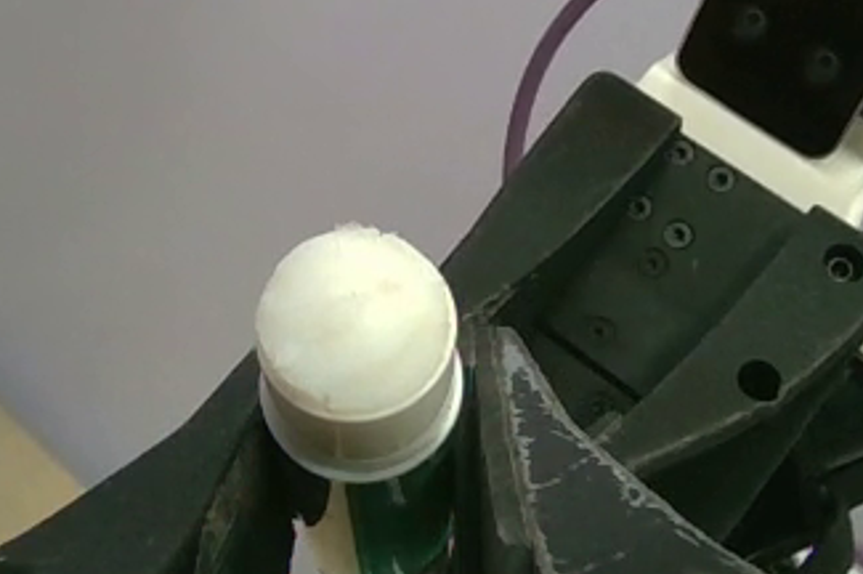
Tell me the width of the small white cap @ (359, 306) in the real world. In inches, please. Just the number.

0.7

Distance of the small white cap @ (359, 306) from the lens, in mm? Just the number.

99

